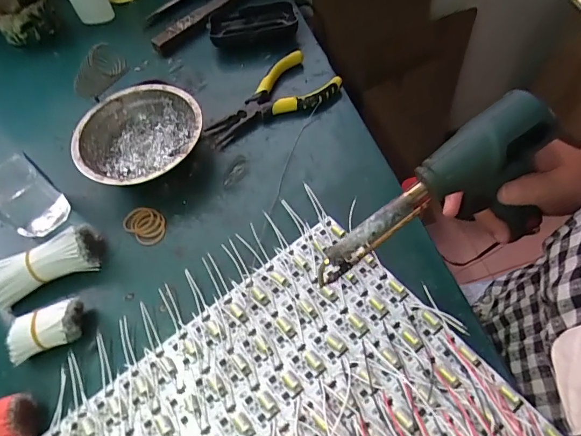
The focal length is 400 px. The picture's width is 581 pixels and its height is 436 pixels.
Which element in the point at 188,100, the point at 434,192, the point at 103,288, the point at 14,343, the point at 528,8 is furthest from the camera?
the point at 528,8

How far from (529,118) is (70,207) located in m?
0.401

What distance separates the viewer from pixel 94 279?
1.191 feet

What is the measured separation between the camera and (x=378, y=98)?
2.665 feet

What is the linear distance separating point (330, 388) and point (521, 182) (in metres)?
0.201

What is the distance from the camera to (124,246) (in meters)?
0.376

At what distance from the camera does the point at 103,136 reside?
41.6 cm

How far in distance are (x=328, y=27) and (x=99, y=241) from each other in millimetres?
483

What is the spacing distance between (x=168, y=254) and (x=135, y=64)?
0.259 metres

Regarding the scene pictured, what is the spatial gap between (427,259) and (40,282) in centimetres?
33.2

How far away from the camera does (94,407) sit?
305mm

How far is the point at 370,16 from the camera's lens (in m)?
0.695

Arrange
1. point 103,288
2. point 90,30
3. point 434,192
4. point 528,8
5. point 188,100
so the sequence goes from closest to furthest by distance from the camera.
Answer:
point 434,192
point 103,288
point 188,100
point 90,30
point 528,8

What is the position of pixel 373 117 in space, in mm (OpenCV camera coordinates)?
(174, -213, 849)

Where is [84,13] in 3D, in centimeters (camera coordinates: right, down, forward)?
(-27.1, -26.8, 52.9)

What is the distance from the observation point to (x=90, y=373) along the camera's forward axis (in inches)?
12.49

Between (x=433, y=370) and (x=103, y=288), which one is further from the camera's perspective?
(x=103, y=288)

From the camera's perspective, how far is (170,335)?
1.092 ft

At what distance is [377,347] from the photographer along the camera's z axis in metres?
0.308

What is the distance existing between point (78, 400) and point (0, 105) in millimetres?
542

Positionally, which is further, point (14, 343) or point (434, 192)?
point (14, 343)

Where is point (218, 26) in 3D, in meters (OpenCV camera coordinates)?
(-0.081, -0.215, 0.451)

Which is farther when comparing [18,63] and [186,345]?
[18,63]
